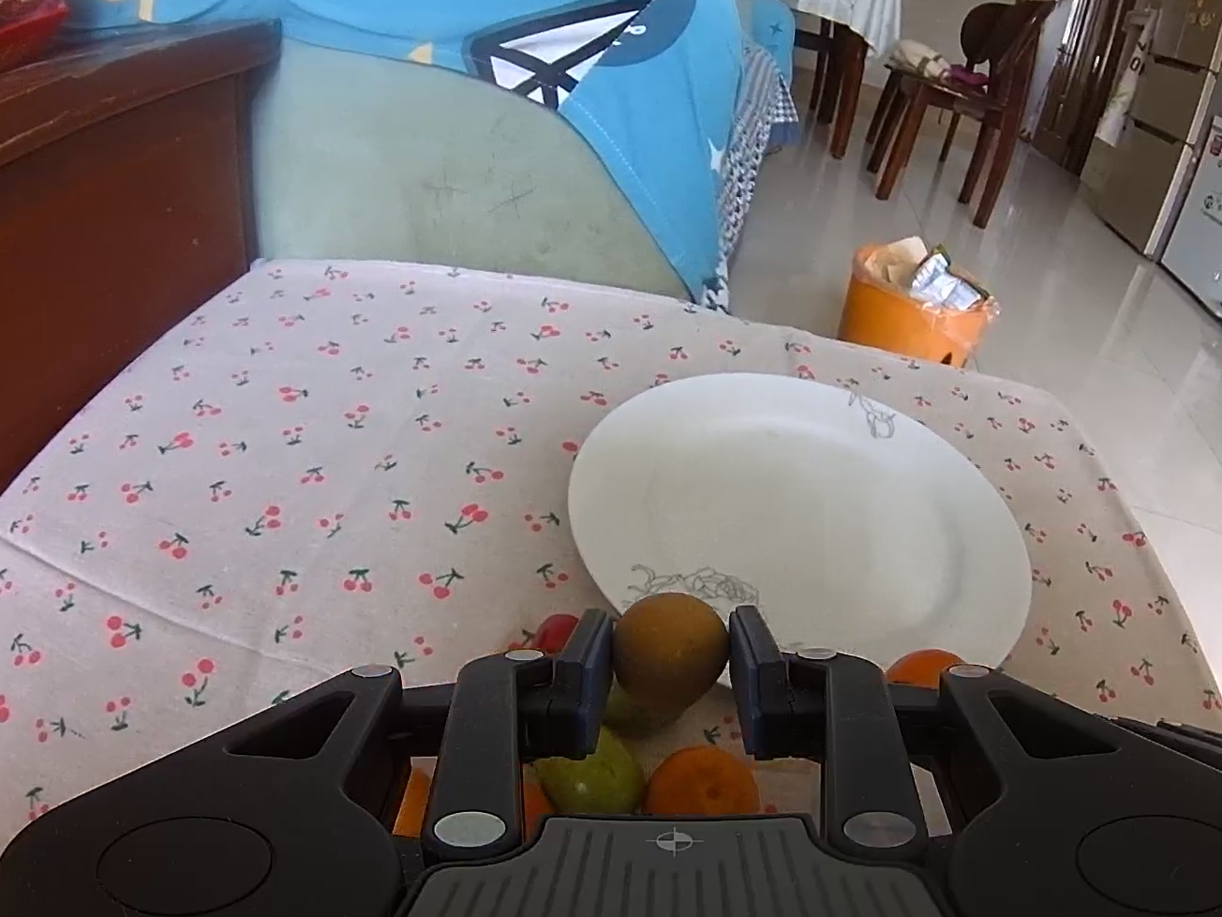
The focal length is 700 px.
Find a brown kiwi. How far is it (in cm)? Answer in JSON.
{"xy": [667, 638], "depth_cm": 13.9}
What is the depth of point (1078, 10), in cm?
363.3
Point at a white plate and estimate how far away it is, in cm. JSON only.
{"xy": [797, 500], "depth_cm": 31.2}
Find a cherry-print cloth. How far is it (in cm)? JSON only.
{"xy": [324, 478], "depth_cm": 27.3}
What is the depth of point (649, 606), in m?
0.145
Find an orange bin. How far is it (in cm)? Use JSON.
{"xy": [881, 317], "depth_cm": 80.2}
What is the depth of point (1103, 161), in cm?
292.6
